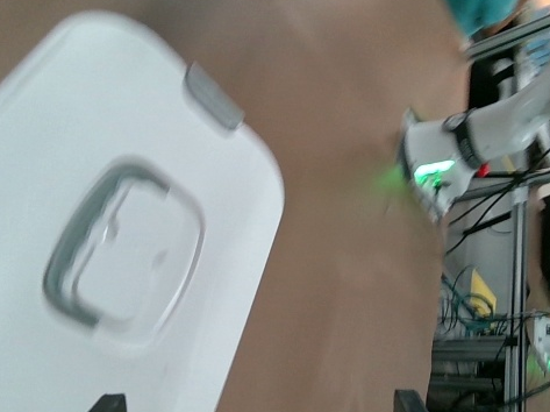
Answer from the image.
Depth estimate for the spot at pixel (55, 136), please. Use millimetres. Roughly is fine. 293 mm or so.
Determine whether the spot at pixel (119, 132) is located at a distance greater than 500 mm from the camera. no
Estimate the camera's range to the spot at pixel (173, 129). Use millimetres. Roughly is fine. The camera is 358 mm from the spot at pixel (173, 129).
